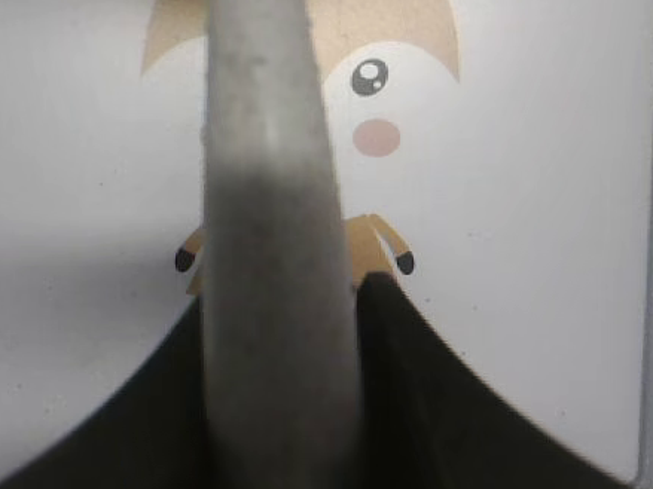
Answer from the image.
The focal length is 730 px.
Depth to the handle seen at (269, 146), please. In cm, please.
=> Approximately 7.9 cm.
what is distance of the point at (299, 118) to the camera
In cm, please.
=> Approximately 8.1 cm.
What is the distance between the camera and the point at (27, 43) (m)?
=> Approximately 0.196 m.
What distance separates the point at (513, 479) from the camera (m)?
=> Approximately 0.069 m.
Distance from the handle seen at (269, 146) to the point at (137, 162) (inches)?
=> Approximately 5.2 in.
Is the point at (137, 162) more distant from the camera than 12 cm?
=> Yep.
